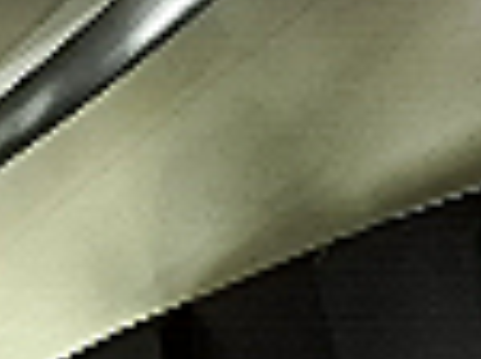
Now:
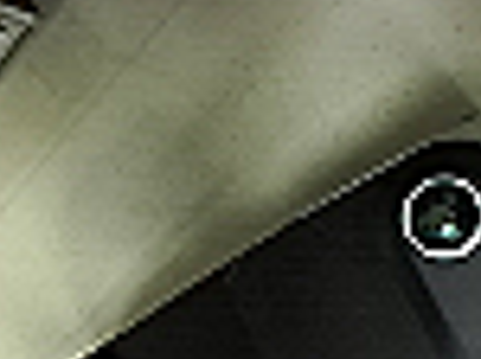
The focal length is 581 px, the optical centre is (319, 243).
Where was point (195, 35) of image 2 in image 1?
[314, 41]
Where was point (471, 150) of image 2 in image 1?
out of view
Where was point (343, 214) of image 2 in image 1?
[431, 223]
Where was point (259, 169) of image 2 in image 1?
[349, 173]
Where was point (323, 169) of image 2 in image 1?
[410, 183]
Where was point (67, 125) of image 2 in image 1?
[180, 102]
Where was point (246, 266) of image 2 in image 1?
[335, 252]
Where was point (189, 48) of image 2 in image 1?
[306, 51]
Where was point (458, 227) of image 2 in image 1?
out of view
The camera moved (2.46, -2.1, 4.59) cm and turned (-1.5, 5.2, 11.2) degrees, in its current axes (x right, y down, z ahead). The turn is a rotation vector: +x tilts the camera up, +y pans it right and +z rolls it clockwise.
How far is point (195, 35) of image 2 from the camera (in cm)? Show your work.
In image 1: (314, 41)
Lens distortion: small
Without the rotation = (314, 41) rotated by (1.5, -5.2, -11.2) degrees = (220, 32)
Shift in x = 220 - 195 = 25 px
Pixels from centre = 220 - 319 = -99 px
Depth = (focal length * move right - pixels from centre * move ahead) / shift = (581 * 2.46 - (-99) * 4.59) / 25 = (1429.26 - (-454.41)) / 25 = 1883.67 / 25 = 75.3 cm
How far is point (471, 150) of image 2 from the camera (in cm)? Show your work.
In image 1: out of view, so can't triangulate
Estimated depth ≈ 37.0 cm
